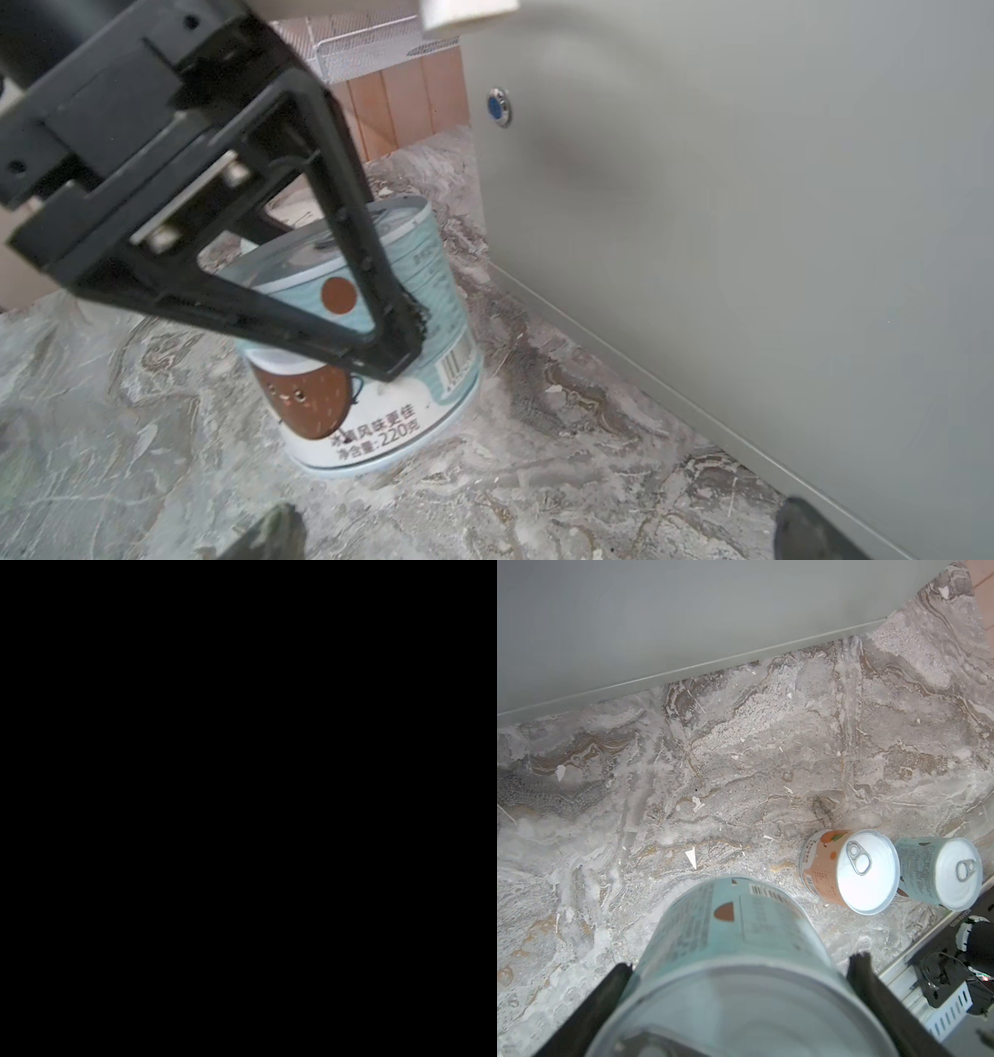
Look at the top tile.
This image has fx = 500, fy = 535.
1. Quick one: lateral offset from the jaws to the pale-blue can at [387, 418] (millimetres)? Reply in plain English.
With respect to the gripper tips, the lateral displacement of the pale-blue can at [387, 418] is 42 millimetres left.
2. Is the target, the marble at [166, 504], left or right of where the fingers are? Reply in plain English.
Relative to the end effector, the marble at [166, 504] falls on the left.
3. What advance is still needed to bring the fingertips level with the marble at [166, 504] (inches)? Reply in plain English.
The remaining forward travel before the fingers are even with the marble at [166, 504] is 6.4 inches.
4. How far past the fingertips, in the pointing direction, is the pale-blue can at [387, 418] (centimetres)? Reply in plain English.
Counting only the direction the gripper points, the pale-blue can at [387, 418] is ahead of the jaw tips by 5.1 centimetres.
